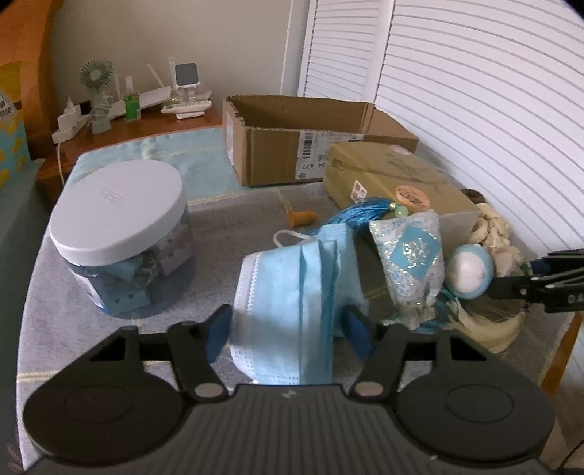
The distance between the lens and the glittery blue sachet at 409,259 is 6.2 in.
The ball at 469,272 and the white-lidded jar at 117,219 differ in depth, and the closer of them is the white-lidded jar.
The pleated light-blue face mask at 292,289 is at a depth of 5.2 in.
